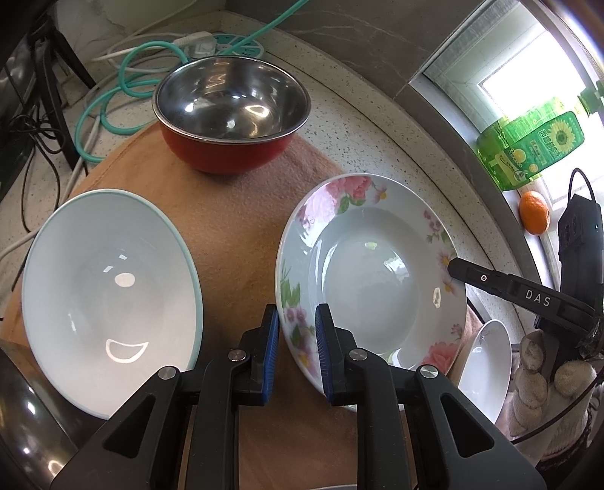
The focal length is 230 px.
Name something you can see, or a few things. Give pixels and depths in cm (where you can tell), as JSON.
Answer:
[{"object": "brown towel", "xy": [234, 211], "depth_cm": 15.9}, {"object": "floral plate", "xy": [369, 275], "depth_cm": 17.9}, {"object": "orange", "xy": [532, 213]}, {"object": "small white bowl", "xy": [483, 357], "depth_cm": 21.1}, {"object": "pale blue-rimmed white bowl", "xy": [110, 294], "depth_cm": 9.9}]

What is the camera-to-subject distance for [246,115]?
0.16m

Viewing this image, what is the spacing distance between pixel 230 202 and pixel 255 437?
0.17m

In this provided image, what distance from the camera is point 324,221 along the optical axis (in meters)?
0.16

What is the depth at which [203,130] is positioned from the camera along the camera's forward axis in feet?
0.50

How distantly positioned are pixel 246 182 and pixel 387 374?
155mm

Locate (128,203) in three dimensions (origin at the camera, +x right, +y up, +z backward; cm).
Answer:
(-7.9, 2.2, -8.5)

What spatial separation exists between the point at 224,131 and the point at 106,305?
0.497ft

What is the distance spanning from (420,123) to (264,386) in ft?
1.14

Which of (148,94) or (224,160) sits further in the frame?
(148,94)

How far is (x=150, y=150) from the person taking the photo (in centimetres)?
14.6

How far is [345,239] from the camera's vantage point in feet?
0.58

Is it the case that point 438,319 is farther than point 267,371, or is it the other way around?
point 438,319

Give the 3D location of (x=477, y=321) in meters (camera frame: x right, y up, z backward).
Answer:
(0.229, -0.092, -0.220)

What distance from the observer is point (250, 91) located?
15.5 centimetres

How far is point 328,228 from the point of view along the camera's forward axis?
16.6cm

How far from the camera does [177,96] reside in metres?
0.12

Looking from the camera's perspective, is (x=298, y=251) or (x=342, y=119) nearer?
(x=298, y=251)
